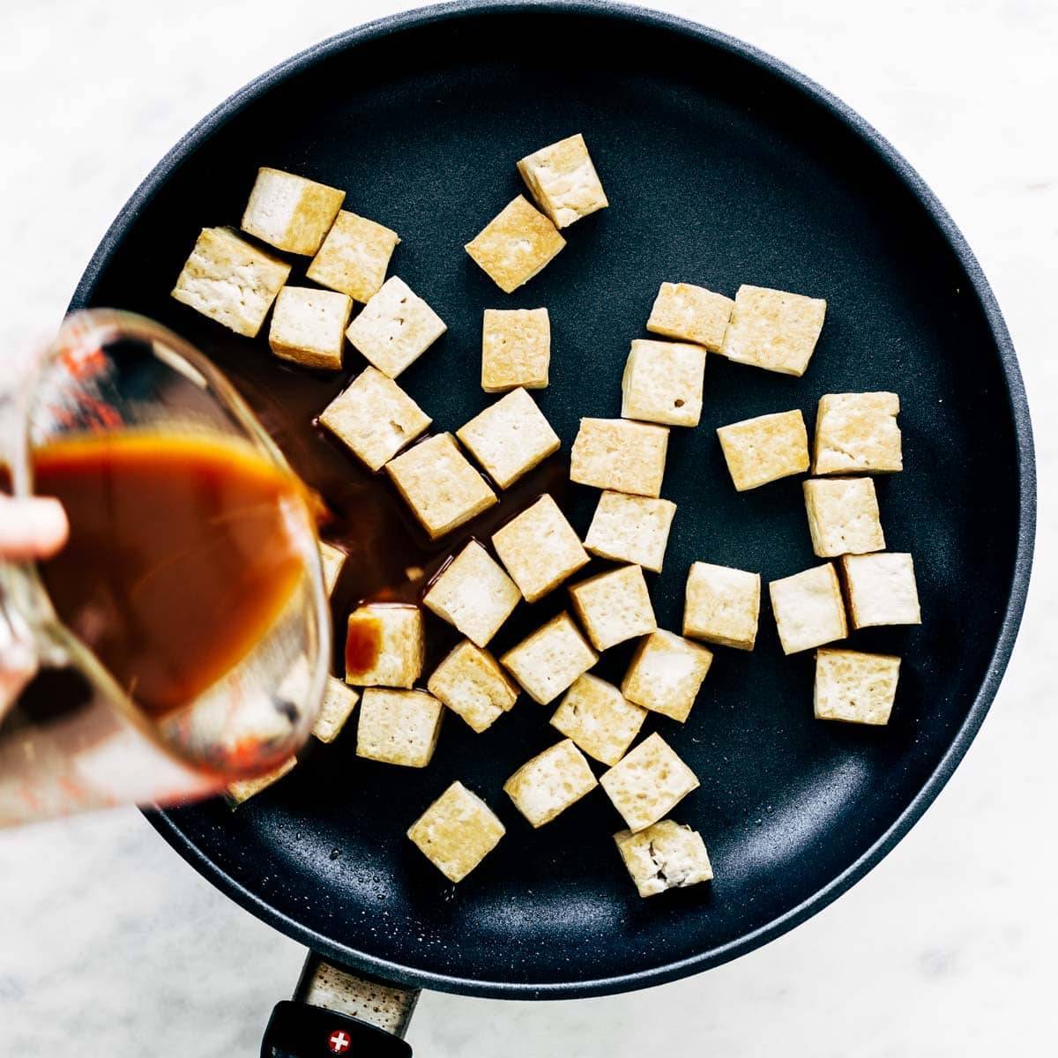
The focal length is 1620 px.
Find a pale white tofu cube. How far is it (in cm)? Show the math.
Pixel: (229, 280)
Opposite edges: (189, 257), (271, 305)
Apparent size = sqrt((271 - 189)^2 + (305 - 257)^2) = 95 px
Real size ≈ 2.6 cm
Distance from the camera = focal length * real size / apparent size = 1620 * 2.6 / 95 = 44.3 cm
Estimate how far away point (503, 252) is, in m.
0.443
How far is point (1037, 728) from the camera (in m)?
0.479
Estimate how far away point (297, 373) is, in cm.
45.2
